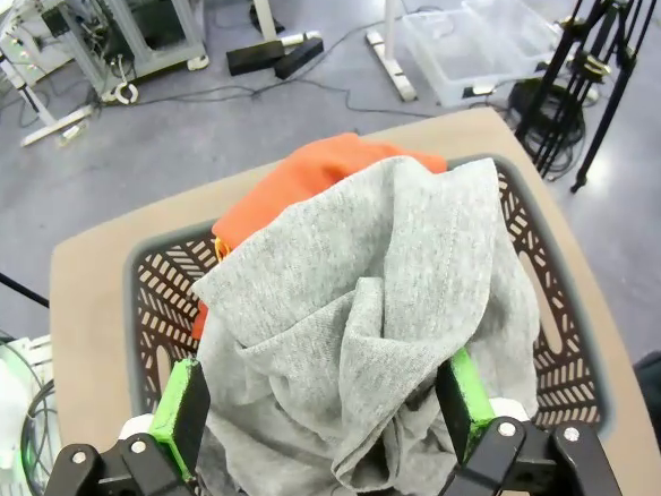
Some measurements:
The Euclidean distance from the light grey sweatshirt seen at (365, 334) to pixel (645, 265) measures 1596 mm.
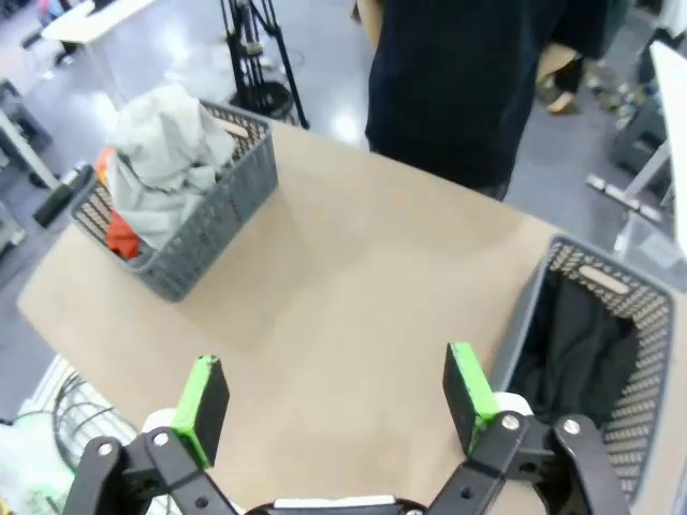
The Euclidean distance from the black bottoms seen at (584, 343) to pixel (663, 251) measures 1668 mm.
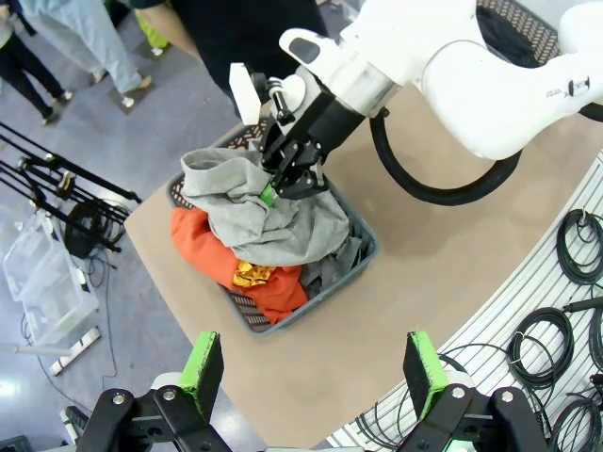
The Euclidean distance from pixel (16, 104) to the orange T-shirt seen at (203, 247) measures 3633 mm.
